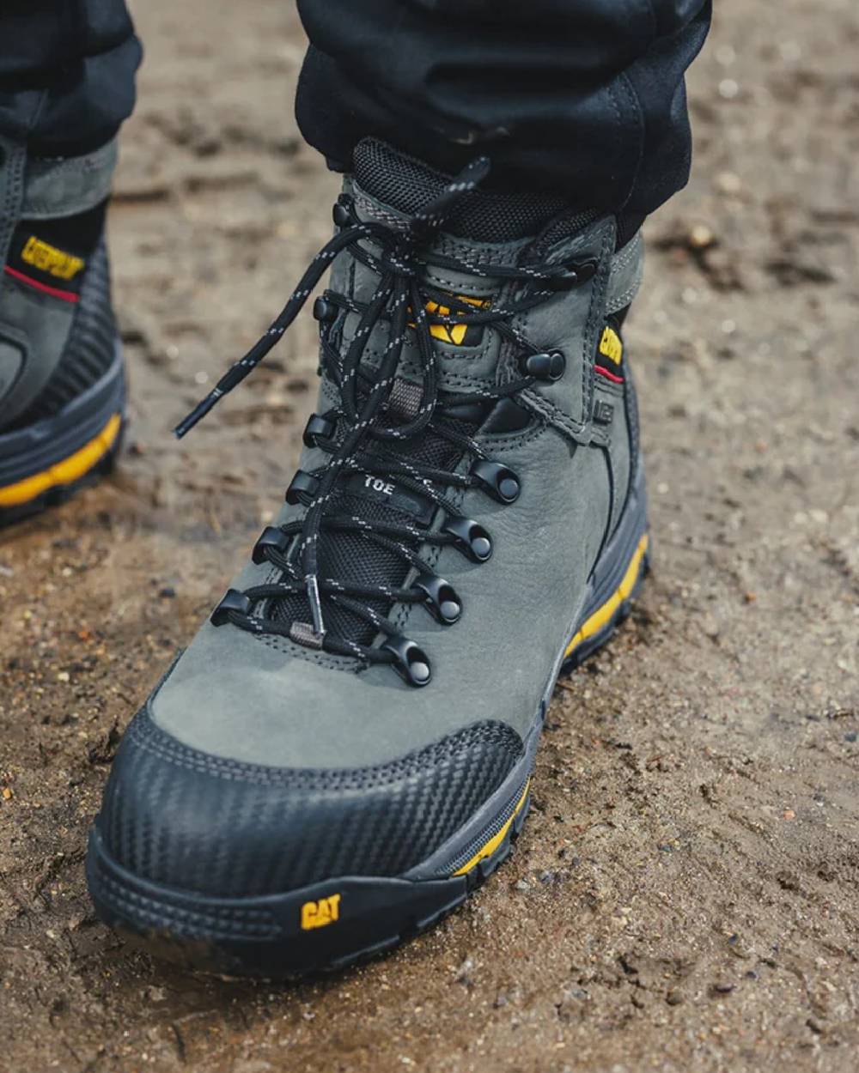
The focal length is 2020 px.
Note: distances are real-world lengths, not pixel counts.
Q1. How far apart, point to point, are the spot at pixel (604, 824) and the spot at pixel (360, 251)? A rough figure will do.
A1. 19 cm.

Q2. What depth does the camera see the yellow logo tag at pixel (456, 329) at? A rough figure will do.
A2. 60 cm.

Q3. i need the depth for the boot toe cap at pixel (290, 810)
A rough figure will do.
A3. 55 cm.

Q4. Please report the distance between the lens and the rubber outsole at pixel (336, 902). A rough figure will do.
A4. 55 cm.

Q5. What's the range from the camera to the gray work boot at pixel (391, 592)? A rough figure will do.
A5. 59 cm.

